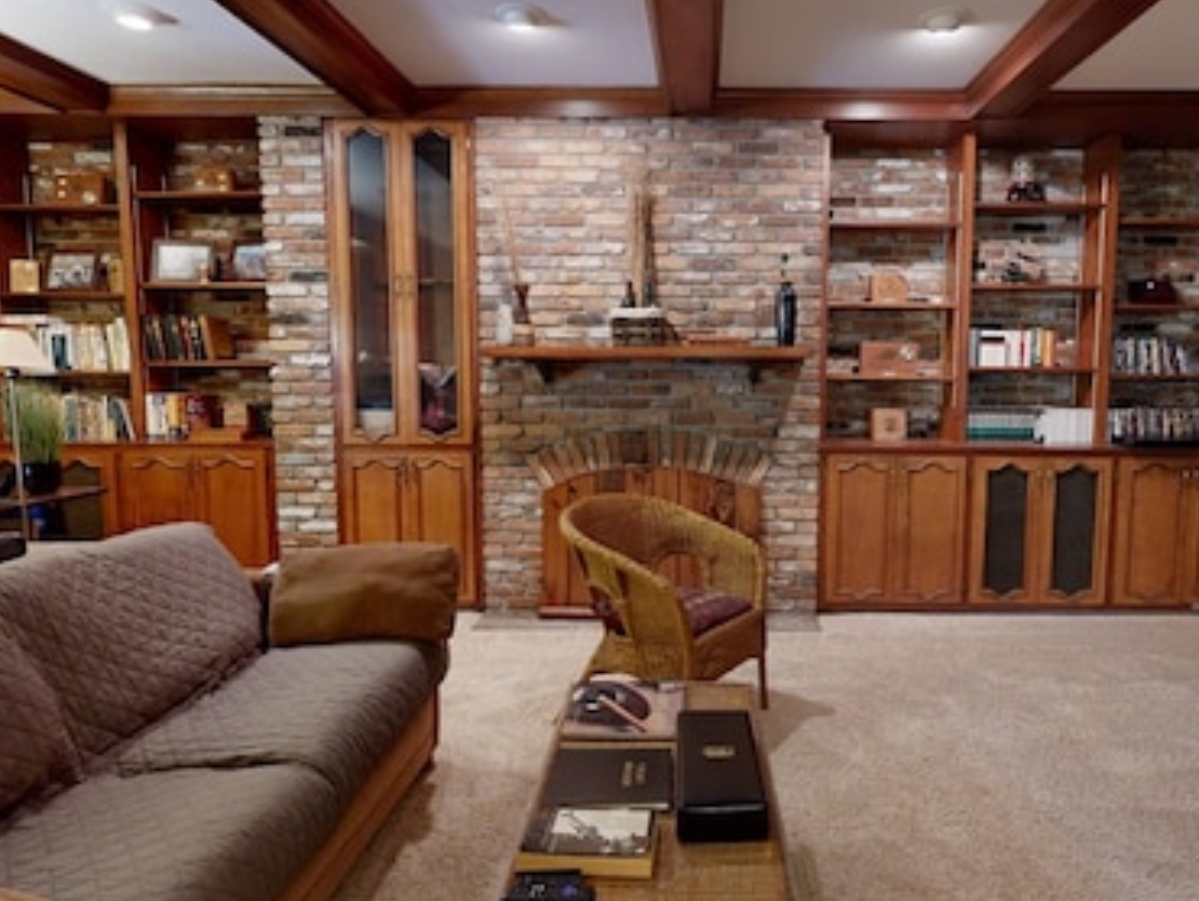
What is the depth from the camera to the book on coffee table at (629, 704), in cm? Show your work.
Edges: (563, 709), (683, 708)
Actual size across the view ≈ 30.6 cm
Size in the image = √((683 - 563)² + (709 - 708)²) = 120 px
Focal length ≈ 770 px
Distance from the camera = focal length × actual size / size in the image = 770 × 30.6 / 120 = 196.3 cm
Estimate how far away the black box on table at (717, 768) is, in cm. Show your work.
Edges: (723, 709), (723, 842)
Actual size across the view ≈ 27.4 cm
Size in the image = 842 - 709 = 133 px
Distance from the camera = focal length × actual size / size in the image = 770 × 27.4 / 133 = 158.6 cm
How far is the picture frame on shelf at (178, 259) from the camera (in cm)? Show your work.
Edges: (150, 261), (215, 261)
Actual size across the view ≈ 34.6 cm
Size in the image = 215 - 150 = 65 px
Distance from the camera = focal length × actual size / size in the image = 770 × 34.6 / 65 = 409.9 cm
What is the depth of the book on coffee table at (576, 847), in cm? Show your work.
Edges: (520, 842), (655, 851)
Actual size across the view ≈ 25.2 cm
Size in the image = √((655 - 520)² + (851 - 842)²) = 135 px
Distance from the camera = focal length × actual size / size in the image = 770 × 25.2 / 135 = 143.7 cm
